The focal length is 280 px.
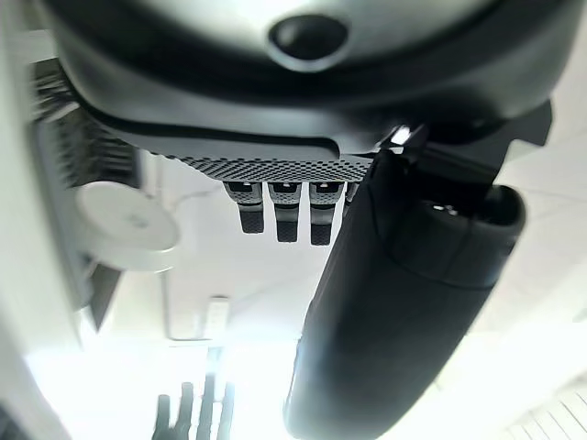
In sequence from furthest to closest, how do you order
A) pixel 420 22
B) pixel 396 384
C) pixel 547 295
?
1. pixel 547 295
2. pixel 396 384
3. pixel 420 22

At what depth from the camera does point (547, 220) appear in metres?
0.79

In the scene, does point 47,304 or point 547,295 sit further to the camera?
point 547,295

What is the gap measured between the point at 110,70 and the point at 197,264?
2.998 feet

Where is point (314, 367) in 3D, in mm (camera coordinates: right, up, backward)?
(2, -35, -72)

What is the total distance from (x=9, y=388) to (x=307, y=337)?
0.36 metres

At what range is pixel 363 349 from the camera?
64 mm

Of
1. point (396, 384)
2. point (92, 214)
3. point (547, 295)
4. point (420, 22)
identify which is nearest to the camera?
point (420, 22)

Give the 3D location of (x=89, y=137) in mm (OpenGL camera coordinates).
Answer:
(-366, 158, -467)

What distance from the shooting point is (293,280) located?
976mm

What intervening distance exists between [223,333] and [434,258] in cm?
120.2

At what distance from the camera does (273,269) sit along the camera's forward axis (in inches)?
37.27

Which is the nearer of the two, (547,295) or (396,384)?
(396,384)

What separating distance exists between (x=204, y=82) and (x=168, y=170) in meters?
0.73

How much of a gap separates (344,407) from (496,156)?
6.7 cm

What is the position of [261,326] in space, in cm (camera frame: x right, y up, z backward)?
(-18.2, -38.1, -111.0)

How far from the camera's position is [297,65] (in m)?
0.04

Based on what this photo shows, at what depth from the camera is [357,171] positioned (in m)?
0.09

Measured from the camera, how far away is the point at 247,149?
0.06 meters

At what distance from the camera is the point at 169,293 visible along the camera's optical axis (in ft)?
3.10

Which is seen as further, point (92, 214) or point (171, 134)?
point (92, 214)

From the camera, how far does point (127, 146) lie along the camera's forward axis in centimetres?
49.9

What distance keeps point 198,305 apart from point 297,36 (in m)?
1.09
